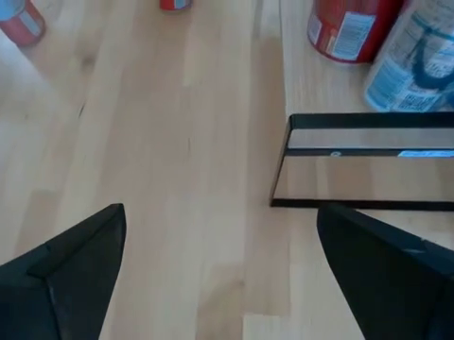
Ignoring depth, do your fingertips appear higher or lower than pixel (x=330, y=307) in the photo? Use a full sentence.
The fingertips are higher in the photo.
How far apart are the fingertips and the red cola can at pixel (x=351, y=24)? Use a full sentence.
The separation between the fingertips and the red cola can at pixel (x=351, y=24) measures 0.174 metres.
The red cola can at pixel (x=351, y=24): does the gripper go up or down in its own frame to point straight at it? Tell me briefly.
You'd move up.
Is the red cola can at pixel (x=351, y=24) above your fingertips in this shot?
Yes.
